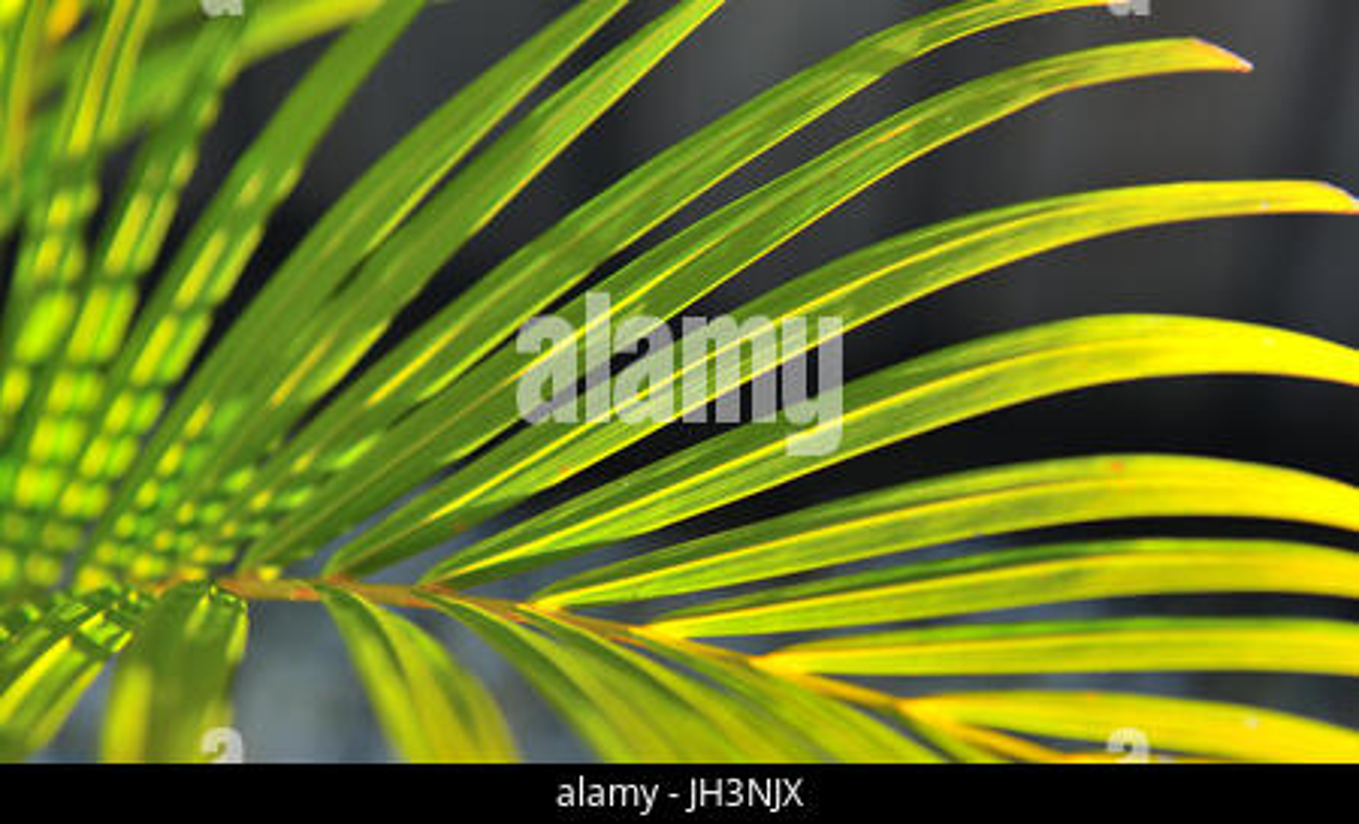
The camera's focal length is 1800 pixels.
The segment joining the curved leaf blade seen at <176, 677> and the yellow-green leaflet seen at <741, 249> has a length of 10.2 in.
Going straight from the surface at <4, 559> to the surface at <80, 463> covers 2.0 in.
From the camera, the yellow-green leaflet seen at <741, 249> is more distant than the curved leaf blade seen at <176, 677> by 4.8 in.
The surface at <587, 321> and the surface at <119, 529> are 9.1 in apart.
